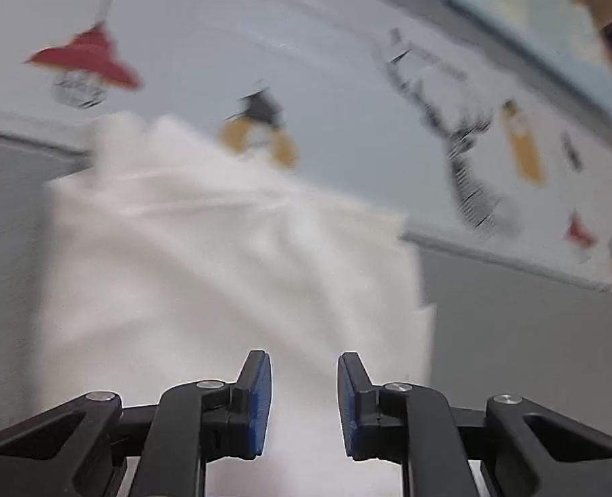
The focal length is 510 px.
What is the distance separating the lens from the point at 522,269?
19.63 inches

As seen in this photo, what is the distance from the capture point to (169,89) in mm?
332

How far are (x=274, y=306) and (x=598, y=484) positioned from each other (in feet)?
0.670

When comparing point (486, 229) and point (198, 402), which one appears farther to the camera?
point (486, 229)

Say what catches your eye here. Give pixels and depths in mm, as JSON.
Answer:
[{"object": "small white garment", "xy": [221, 277], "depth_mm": 243}, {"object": "deer-print sheet", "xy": [188, 14], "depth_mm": 368}]

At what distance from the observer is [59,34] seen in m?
0.294

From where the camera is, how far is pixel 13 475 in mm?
61

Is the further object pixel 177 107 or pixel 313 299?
pixel 177 107

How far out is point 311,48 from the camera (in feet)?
1.430

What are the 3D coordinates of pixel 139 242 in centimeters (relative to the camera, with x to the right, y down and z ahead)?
(-7.8, -0.3, 22.7)

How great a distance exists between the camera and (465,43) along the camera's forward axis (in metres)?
0.633

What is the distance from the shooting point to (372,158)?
0.423 metres

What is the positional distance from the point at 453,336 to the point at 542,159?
36.6cm

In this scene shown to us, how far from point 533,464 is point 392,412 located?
3.9 cm

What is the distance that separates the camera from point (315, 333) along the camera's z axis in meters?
0.264

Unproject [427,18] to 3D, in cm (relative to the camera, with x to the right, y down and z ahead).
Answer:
(15.8, -30.0, 59.4)

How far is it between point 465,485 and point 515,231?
497 mm

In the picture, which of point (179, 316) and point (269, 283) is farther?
point (269, 283)
